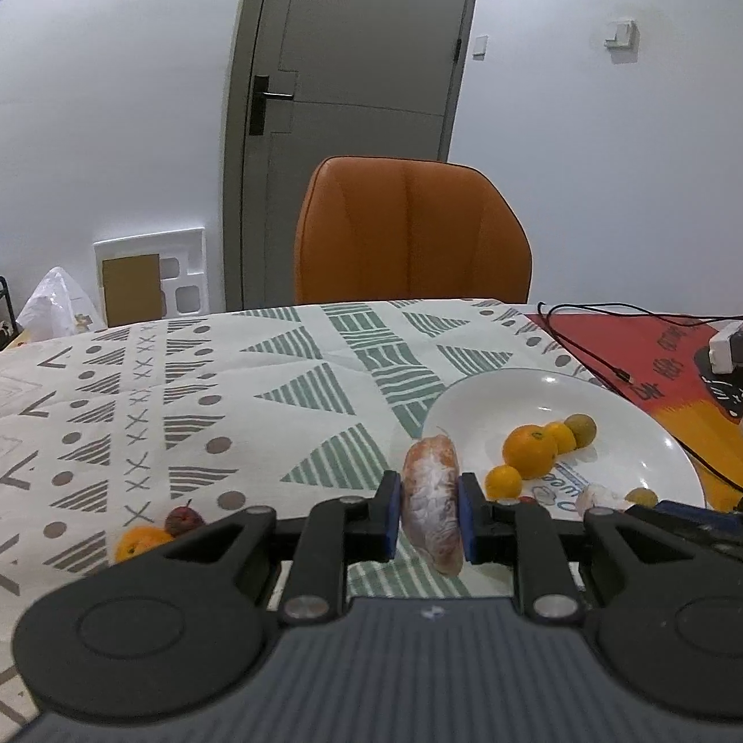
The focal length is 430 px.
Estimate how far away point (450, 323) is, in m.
0.49
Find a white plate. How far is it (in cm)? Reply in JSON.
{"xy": [634, 452], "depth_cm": 30.8}
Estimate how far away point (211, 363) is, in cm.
34.7
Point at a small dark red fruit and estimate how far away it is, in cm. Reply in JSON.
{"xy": [183, 519], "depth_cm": 19.7}
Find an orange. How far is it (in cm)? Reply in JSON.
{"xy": [529, 450], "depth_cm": 27.5}
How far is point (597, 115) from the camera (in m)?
0.89
